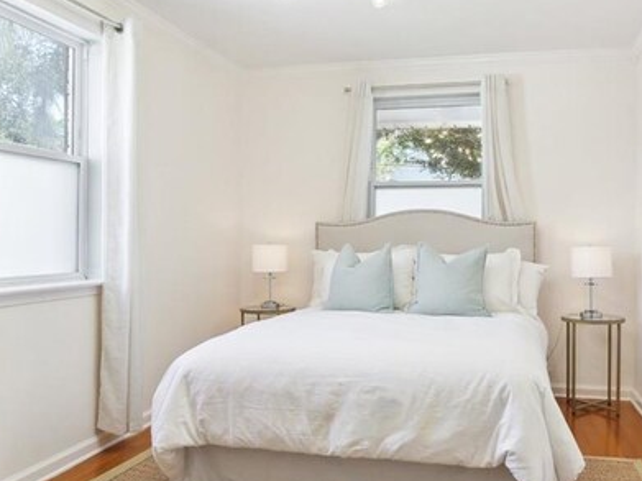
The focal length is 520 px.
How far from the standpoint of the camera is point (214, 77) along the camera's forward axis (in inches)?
170

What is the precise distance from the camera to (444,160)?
13.9ft

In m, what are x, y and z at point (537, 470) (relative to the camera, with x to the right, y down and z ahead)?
(0.79, 0.84, 1.80)

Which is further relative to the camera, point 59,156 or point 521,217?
point 521,217

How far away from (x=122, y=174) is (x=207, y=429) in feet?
5.24

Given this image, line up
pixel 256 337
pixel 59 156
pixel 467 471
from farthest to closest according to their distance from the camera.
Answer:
pixel 59 156 > pixel 256 337 > pixel 467 471

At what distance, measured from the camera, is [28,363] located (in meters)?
2.74

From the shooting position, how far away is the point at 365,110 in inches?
169

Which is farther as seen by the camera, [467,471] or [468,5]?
[468,5]

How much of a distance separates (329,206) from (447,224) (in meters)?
1.04

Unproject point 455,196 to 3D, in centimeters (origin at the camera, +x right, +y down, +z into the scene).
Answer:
(112, -37, 419)

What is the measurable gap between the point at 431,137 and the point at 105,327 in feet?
9.09

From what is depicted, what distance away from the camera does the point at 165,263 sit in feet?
12.2

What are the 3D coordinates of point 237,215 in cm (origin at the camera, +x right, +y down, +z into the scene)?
(-70, -21, 468)

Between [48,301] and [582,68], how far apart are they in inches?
152

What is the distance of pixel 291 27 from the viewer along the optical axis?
3.69 m

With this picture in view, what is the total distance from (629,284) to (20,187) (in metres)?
3.95

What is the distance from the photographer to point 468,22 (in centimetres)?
339

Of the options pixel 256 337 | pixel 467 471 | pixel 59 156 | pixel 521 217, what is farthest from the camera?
pixel 521 217

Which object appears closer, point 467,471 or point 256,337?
point 467,471

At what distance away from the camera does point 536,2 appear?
120 inches

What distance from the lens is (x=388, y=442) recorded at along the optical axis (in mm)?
2046

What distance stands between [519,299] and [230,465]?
219 cm
